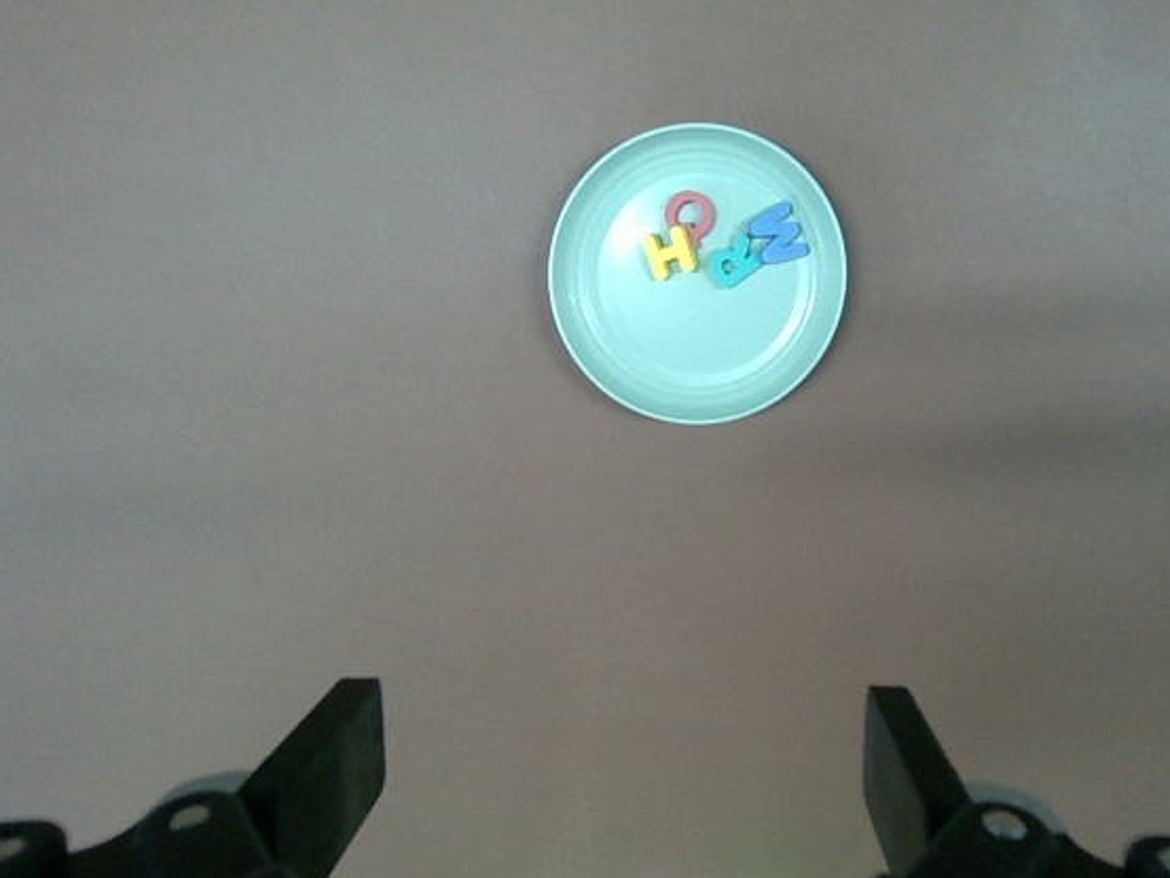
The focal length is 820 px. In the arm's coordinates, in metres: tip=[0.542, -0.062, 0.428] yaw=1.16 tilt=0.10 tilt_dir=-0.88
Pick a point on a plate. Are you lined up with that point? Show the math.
Plate: at (705, 343)
Going straight down, the gripper lands at: (690, 399)
Error right in the image ≈ 0.011 m
Error up in the image ≈ 0.039 m
Image right, in the arm's axes = (cos(yaw), sin(yaw)) = (cos(1.16), sin(1.16)) = (0.399, 0.917)
Image up, in the arm's axes = (-sin(yaw), cos(yaw)) = (-0.917, 0.399)
Move = error right · image right + error up · image up = 0.011 · (0.399, 0.917) + 0.039 · (-0.917, 0.399) = (-0.031, 0.026) m
New position = tip + move = (0.542, -0.062) + (-0.031, 0.026) = (0.511, -0.036) m
Length of the move = √((-0.031)² + 0.026²) = 0.040 m
Lined up (within 0.02 m)? 0.040 ≥ 0.02, so no
